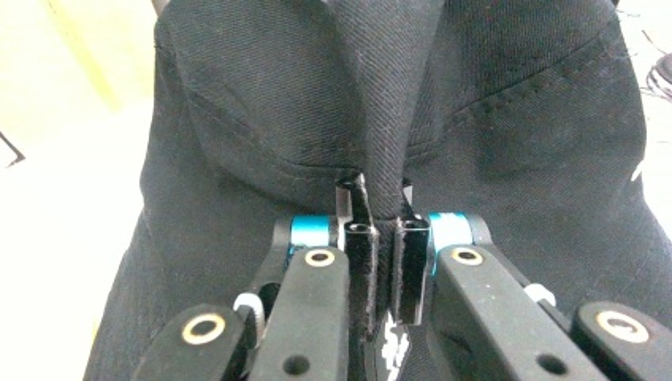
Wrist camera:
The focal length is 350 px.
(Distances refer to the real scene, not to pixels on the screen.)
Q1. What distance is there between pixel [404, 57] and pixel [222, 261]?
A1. I get 12.9 cm.

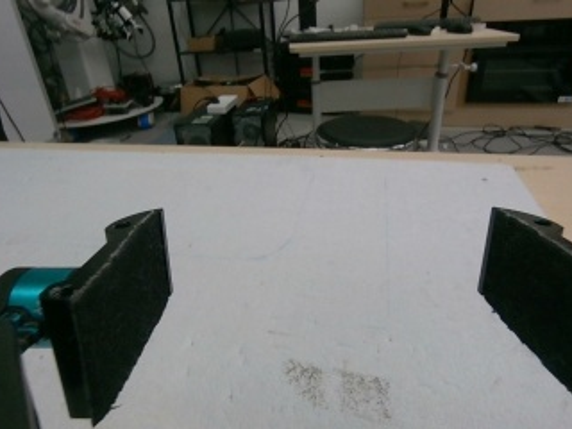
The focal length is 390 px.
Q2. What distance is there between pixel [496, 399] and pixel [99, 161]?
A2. I get 46.4 cm.

